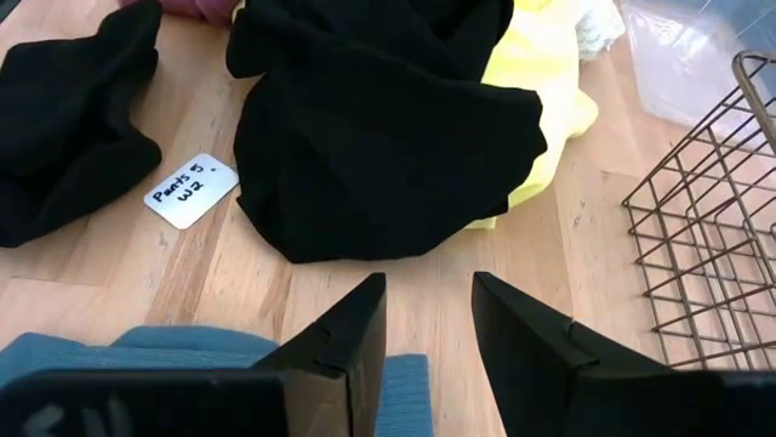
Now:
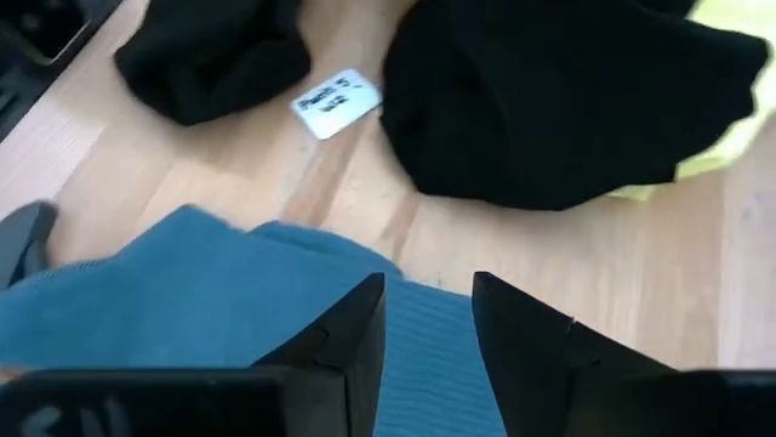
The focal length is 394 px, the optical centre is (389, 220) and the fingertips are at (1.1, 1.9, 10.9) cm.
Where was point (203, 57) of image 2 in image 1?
[27, 168]
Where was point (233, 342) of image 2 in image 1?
out of view
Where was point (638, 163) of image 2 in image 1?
[471, 203]
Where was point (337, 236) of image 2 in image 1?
[210, 327]
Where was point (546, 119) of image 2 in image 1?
[384, 178]
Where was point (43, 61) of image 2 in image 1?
out of view
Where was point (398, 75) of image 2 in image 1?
[248, 155]
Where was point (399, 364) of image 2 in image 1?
out of view
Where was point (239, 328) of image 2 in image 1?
out of view
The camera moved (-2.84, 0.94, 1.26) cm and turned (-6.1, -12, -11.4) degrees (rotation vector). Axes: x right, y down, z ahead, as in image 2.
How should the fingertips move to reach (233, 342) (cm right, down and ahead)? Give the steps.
Match in image 1: out of view, so can't triangulate
Depth: about 17.5 cm
Right of the camera = (x - centre x) * depth / focal length = (233 - 389) * 17.5 / 394 = -6.9 cm
Down from the camera = (y - centre y) * depth / focal length = (342 - 220) * 17.5 / 394 = 5.4 cm
From the fingertips = (right, down, depth) - fingertips = (-6.9, 5.4, 17.5) - (1.1, 1.9, 10.9) = (-8.0, 3.5, 6.6) cm
Would the fingertips close on that exact spot? no
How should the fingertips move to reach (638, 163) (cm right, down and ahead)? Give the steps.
Match in image 1: (471, 203)
Lens distortion: small
With the camera's turn undone = (471, 203) rotated by (6.1, 12, 11.4) degrees = (569, 185)
Shift in x = 569 - 638 = -69 px
Pixels from centre = 569 - 389 = 180 px
Depth = (focal length * move right - pixels from centre * move ahead) / shift = (394 * (-2.84) - 180 * 1.26) / (-69) = (-1118.96 - 226.8) / (-69) = -1345.76 / (-69) = 19.5 cm
Right of the camera = (x - centre x) * depth / focal length = (638 - 389) * 19.5 / 394 = 12.3 cm
Down from the camera = (y - centre y) * depth / focal length = (163 - 220) * 19.5 / 394 = -2.8 cm
From the fingertips = (right, down, depth) - fingertips = (12.3, -2.8, 19.5) - (1.1, 1.9, 10.9) = (11.2, -4.7, 8.6) cm
Would the fingertips close on that exact spot? no
